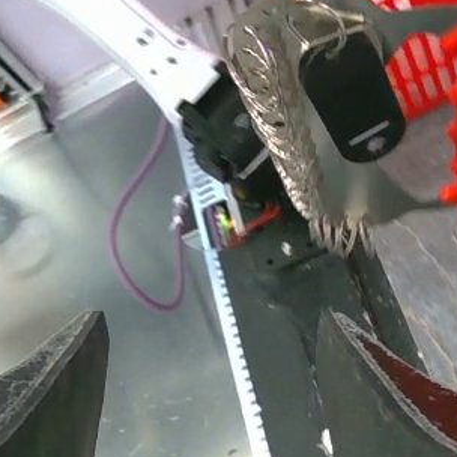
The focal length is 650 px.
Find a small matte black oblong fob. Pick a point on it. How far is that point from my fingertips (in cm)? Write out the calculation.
Where the fingertips would meet: at (210, 327), depth ≈ 14.9 cm
Small matte black oblong fob: at (343, 75), depth ≈ 17.2 cm
Forward = object depth - fingertip depth = 17.2 - 14.9 = 2.3 cm
Right of the fingertips ≈ 3.5 cm
Down from the fingertips ≈ -6.4 cm
Distance = sqrt(forward^2 + right^2 + down^2) = sqrt(2.3^2 + 3.5^2 + (-6.4)^2) = 7.6 cm
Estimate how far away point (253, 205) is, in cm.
63.0
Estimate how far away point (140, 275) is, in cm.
67.2
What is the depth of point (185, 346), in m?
0.607
